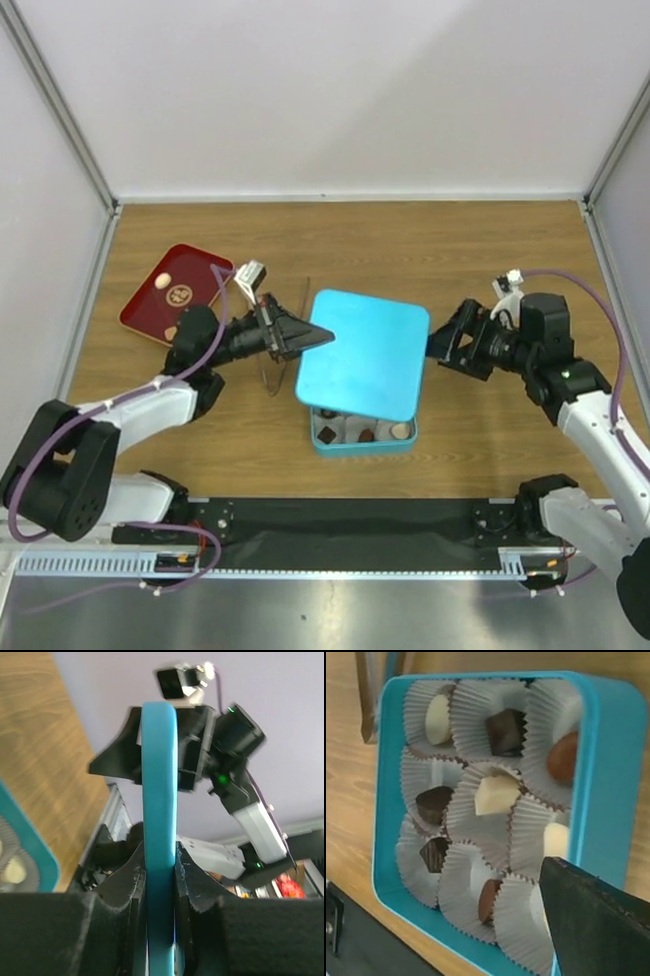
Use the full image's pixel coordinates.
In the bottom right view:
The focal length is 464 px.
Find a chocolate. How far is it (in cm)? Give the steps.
Pixel: (496, 788)
Edges: (496, 774), (500, 813)
Apparent size = sqrt((500 - 496)**2 + (813 - 774)**2) = 39 px
True size ~ 2.7 cm
Distance = focal length * true size / apparent size = 464 * 2.7 / 39 = 32.1 cm
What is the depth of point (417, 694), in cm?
36.6
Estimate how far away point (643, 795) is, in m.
0.261
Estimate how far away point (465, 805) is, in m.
0.349
